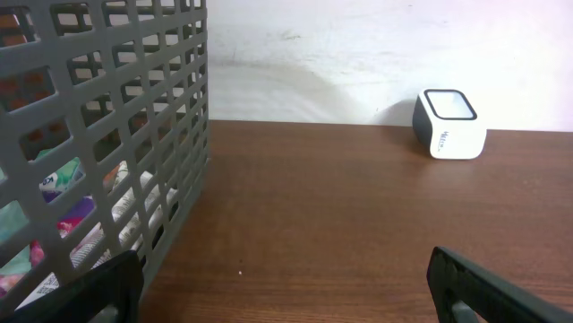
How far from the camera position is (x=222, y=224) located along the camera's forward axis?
35.2cm

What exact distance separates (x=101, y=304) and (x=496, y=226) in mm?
417

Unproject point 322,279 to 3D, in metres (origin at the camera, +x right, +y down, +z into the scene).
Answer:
(0.035, 0.116, 0.287)

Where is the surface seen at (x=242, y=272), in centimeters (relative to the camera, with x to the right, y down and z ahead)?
(-4.6, 11.1, 29.3)

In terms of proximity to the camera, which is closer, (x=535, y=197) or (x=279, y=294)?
(x=279, y=294)

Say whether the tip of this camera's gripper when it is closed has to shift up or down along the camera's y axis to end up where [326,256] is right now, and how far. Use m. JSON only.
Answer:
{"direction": "down", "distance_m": 0.067}

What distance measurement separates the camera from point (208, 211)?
14.67 inches

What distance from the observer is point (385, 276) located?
0.955 feet

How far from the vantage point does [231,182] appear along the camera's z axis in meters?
0.429

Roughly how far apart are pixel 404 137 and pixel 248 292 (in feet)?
1.415

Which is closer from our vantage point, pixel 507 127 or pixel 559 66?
pixel 559 66

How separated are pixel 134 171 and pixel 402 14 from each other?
51.6 cm

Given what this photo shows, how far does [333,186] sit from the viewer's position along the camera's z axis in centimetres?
42.4

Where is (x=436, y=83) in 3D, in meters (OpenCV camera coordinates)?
(0.295, -0.155, 0.572)

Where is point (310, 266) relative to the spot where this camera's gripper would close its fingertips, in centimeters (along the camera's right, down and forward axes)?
(2.4, 7.4, 20.6)

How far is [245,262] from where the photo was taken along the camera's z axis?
30.4 cm

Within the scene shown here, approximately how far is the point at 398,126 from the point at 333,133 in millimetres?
150

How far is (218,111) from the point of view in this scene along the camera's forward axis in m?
0.641

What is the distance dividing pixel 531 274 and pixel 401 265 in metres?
0.131

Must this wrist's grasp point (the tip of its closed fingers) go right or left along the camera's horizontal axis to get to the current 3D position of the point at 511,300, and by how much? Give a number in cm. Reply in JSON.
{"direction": "right", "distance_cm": 4.9}

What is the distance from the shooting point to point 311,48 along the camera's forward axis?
21.86 inches

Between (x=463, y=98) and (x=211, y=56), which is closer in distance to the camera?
(x=463, y=98)

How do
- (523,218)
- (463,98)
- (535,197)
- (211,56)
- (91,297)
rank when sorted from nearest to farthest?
(91,297) < (523,218) < (535,197) < (463,98) < (211,56)

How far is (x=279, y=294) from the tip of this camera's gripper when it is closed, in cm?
20.0

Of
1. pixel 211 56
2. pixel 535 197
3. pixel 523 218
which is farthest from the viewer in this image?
pixel 211 56

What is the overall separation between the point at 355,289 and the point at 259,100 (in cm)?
44.3

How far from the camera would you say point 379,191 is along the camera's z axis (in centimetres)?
41.5
